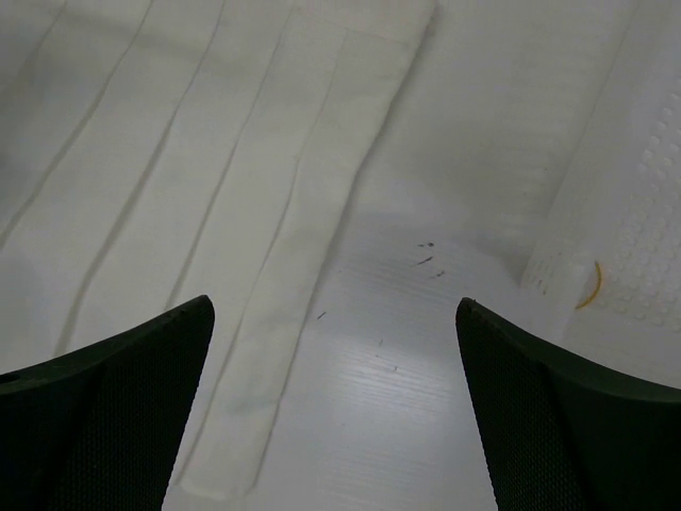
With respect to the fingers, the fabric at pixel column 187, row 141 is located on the left.
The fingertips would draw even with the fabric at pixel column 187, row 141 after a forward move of 0.136 m.
